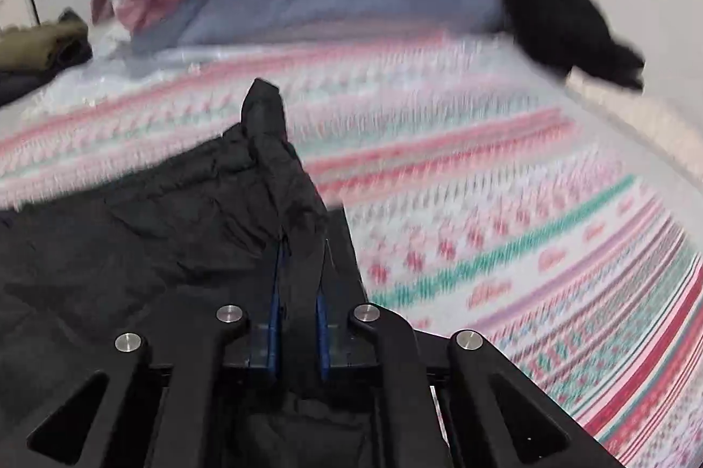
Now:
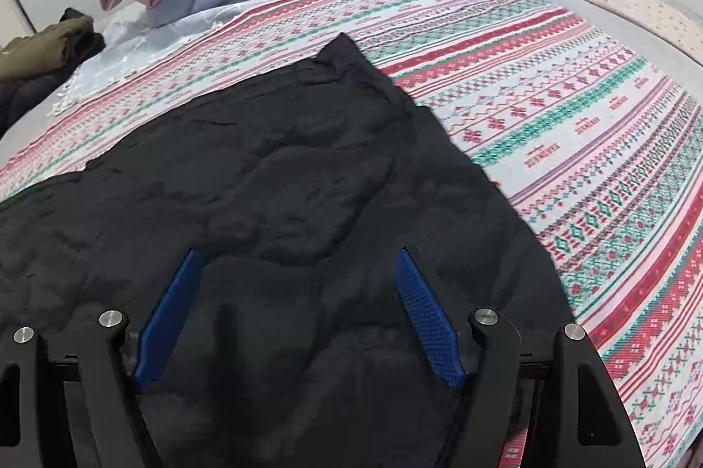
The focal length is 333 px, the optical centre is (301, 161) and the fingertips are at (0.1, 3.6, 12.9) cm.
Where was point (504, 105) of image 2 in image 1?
[462, 224]
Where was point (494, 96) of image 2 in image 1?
[453, 212]
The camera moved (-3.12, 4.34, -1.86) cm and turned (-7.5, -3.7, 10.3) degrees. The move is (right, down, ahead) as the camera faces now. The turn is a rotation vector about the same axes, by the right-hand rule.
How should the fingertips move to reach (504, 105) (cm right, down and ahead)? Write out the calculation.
Same point in image 1: (462, 224)
Lens distortion: too large to triangulate
Estimated depth ≈ 24.3 cm
Right of the camera ≈ 17.3 cm
Down from the camera ≈ -4.9 cm
From the fingertips = (right, down, depth) − fingertips = (17.3, -4.9, 24.3) − (0.1, 3.6, 12.9) = (17.2, -8.5, 11.4) cm
Is that point where the fingertips would close? no
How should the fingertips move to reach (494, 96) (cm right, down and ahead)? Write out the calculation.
Same point in image 1: (453, 212)
Lens distortion: too large to triangulate
Estimated depth ≈ 25.2 cm
Right of the camera ≈ 16.8 cm
Down from the camera ≈ -5.7 cm
From the fingertips = (right, down, depth) − fingertips = (16.8, -5.7, 25.2) − (0.1, 3.6, 12.9) = (16.7, -9.3, 12.3) cm
Is that point where the fingertips would close? no
